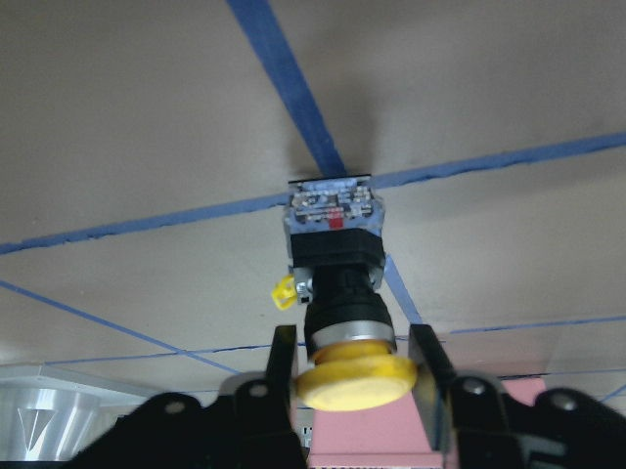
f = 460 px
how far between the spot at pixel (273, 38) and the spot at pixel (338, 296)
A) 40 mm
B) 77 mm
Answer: B)
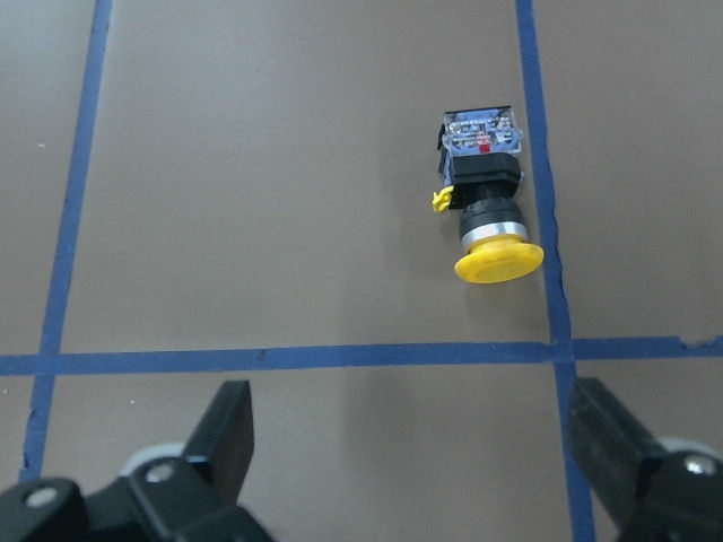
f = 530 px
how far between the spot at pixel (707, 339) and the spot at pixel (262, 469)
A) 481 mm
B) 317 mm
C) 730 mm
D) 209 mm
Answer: D)
